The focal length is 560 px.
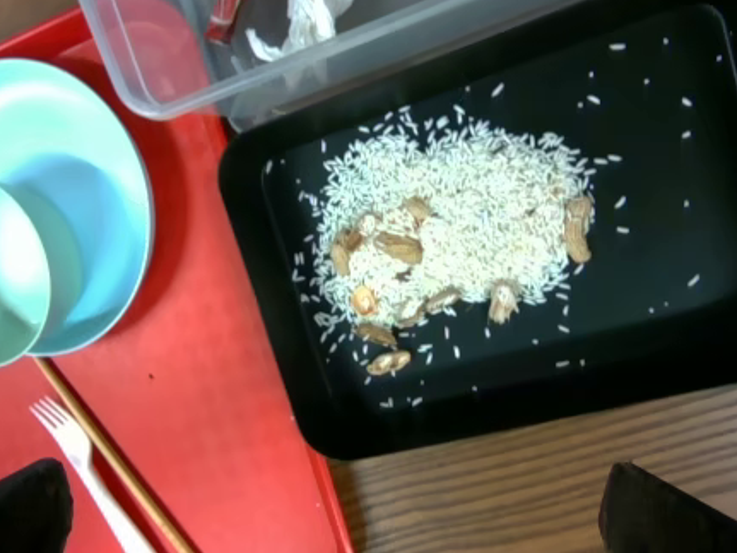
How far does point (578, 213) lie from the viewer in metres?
0.295

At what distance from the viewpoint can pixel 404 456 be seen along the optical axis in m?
0.341

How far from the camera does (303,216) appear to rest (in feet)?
1.067

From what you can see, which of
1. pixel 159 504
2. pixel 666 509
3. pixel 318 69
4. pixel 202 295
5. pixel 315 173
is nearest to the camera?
pixel 666 509

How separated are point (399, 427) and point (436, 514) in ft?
0.211

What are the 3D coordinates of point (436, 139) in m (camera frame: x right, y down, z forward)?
(0.037, -0.075, 0.306)

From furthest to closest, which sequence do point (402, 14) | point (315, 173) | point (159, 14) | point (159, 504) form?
1. point (159, 504)
2. point (315, 173)
3. point (159, 14)
4. point (402, 14)

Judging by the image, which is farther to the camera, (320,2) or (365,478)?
(365,478)

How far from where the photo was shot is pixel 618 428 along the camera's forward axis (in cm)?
31.7

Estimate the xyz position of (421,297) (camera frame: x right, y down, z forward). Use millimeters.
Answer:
(29, 12, 317)

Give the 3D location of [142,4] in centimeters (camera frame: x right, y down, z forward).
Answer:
(-10.8, -13.0, 25.9)

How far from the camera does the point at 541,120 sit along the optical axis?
0.296 metres

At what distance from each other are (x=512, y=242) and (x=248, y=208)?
0.481ft

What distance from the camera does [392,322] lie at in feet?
1.066

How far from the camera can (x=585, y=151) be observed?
29.5 centimetres

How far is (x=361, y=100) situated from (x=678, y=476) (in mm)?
269

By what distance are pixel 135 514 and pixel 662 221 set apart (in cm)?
38.0

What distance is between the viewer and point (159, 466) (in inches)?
14.57

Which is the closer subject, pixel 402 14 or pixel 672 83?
pixel 402 14

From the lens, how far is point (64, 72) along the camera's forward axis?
0.315 metres

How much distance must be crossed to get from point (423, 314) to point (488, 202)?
0.071 metres

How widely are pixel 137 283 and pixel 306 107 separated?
0.149m

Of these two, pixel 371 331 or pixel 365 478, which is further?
pixel 365 478
